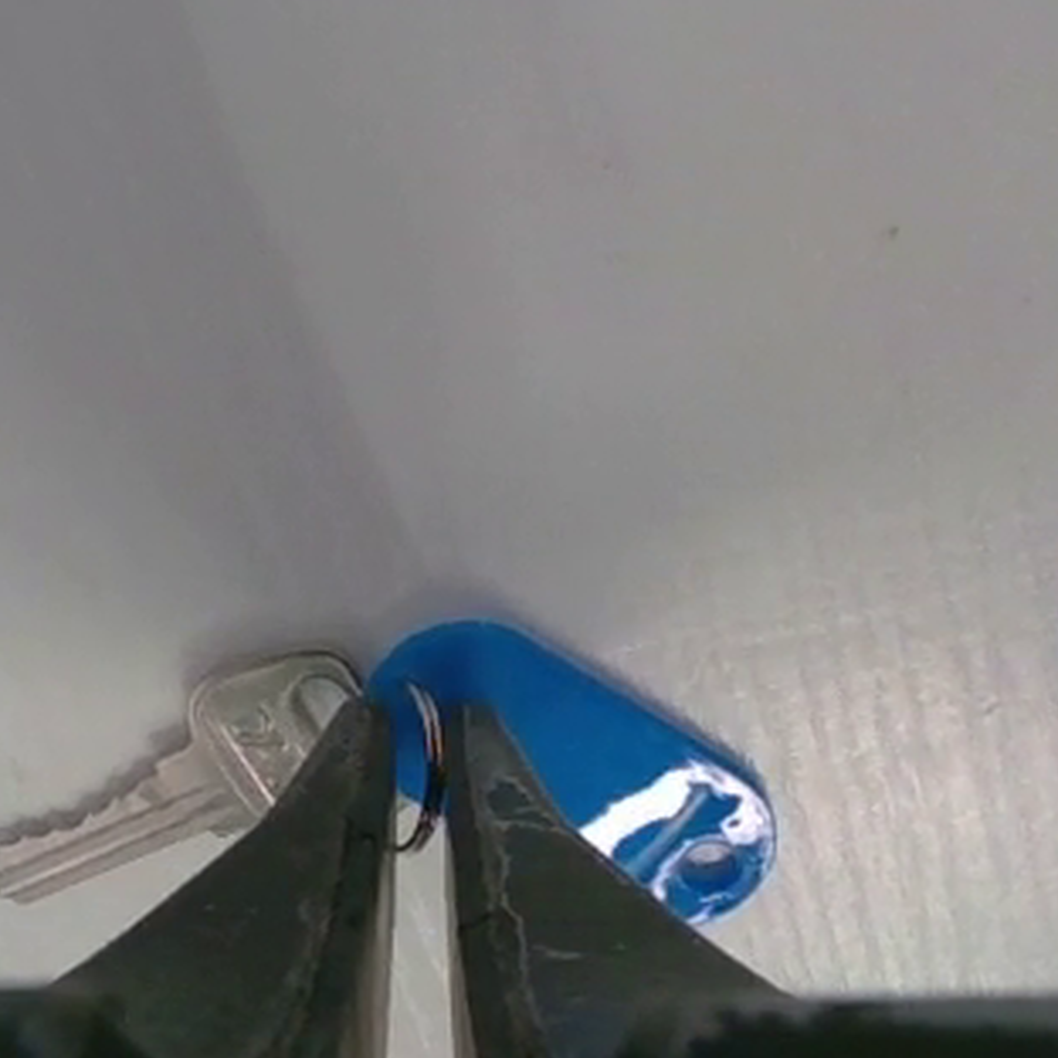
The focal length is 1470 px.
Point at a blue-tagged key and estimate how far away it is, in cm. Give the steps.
Position in the image: (659, 795)
Endpoints: (371, 672), (770, 850)
Span in the image = sqrt((770 - 371)^2 + (850 - 672)^2) = 437 px
Real span: about 4.7 cm
Depth = focal length * real span / span in the image = 1470 * 4.7 / 437 = 15.8 cm
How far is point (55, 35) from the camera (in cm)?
13.2
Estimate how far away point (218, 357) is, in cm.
14.3
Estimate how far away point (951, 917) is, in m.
0.162
